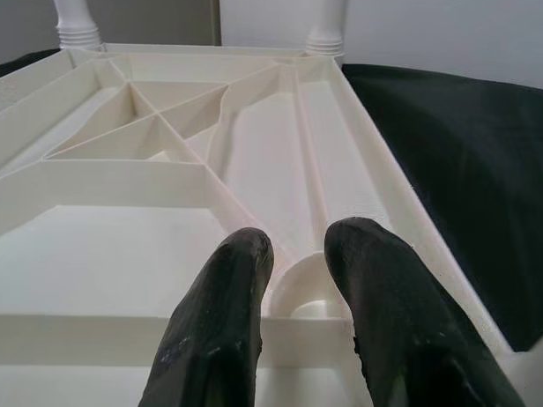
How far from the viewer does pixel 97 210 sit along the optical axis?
0.184 metres

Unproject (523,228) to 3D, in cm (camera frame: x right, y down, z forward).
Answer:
(15.3, 1.5, 21.7)

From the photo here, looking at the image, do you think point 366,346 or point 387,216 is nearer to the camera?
point 366,346

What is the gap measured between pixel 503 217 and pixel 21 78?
1.151 ft

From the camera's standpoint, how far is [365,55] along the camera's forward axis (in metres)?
0.462

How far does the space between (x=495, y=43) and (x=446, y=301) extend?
0.472 meters

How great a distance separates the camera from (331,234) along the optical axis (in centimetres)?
9.9

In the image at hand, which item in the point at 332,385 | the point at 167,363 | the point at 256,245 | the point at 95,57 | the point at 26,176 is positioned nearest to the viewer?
the point at 167,363

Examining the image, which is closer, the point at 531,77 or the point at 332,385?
the point at 332,385

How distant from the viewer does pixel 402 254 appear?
0.243ft

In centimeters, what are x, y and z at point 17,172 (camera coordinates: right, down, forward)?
(-11.5, -1.4, 16.1)

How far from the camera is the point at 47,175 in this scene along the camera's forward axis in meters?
0.174

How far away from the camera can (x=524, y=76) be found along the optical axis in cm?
42.0

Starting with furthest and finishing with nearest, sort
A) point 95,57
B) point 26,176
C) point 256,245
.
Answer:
point 95,57 > point 26,176 > point 256,245

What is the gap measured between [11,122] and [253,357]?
235mm

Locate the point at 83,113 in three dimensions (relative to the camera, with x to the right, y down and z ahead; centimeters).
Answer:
(-15.2, -7.3, 28.7)

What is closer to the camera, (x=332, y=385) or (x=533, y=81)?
(x=332, y=385)

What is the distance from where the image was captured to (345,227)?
0.093m

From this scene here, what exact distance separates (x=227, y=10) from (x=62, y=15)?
0.743 feet

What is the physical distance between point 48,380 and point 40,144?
17.6 centimetres

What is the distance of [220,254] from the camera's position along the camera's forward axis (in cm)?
7.9

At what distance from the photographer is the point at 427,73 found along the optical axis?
1.513 feet

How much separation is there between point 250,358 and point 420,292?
0.033 meters
